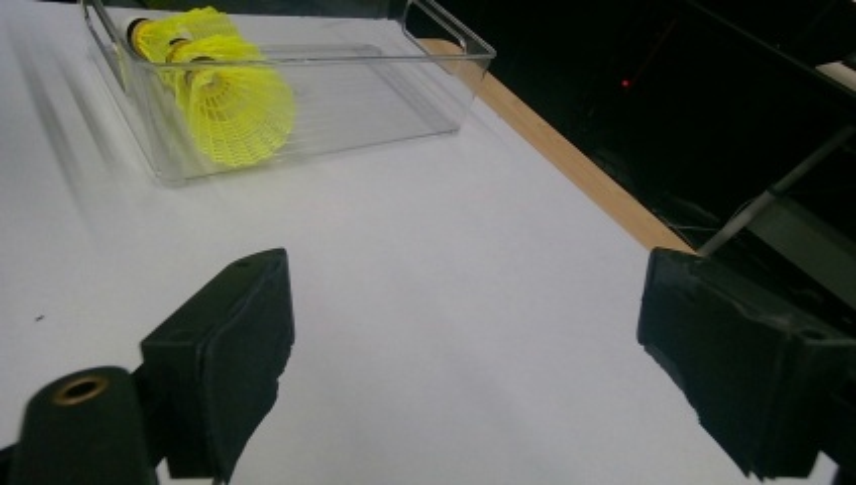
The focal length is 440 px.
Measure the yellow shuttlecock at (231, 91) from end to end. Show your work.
Actual span ~ 8.1 cm
Edge pixels: (208, 38), (262, 160)
Span in pixels = sqrt((262 - 208)**2 + (160 - 38)**2) = 133 px
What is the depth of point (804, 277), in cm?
139.8
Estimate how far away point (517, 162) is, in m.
0.400
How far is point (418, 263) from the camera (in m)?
0.280
